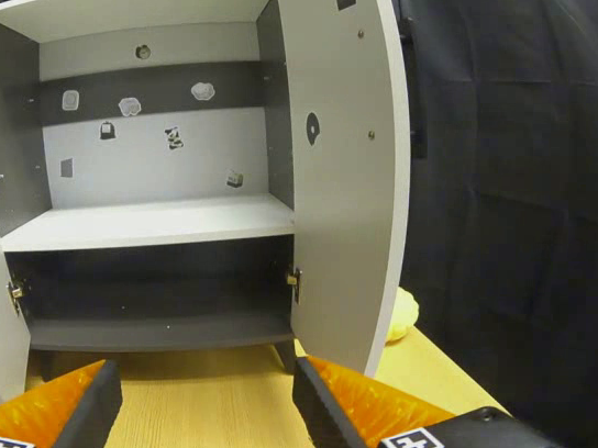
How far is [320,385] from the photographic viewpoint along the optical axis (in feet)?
0.393

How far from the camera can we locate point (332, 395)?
0.369ft

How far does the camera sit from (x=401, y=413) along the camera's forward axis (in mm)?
95

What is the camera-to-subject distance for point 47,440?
0.203 feet

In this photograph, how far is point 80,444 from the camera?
2.82 inches

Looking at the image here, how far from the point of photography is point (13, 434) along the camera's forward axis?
0.190 feet

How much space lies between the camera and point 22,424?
6.4 cm

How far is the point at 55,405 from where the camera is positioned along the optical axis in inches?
3.22

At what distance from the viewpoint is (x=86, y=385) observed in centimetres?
10.3
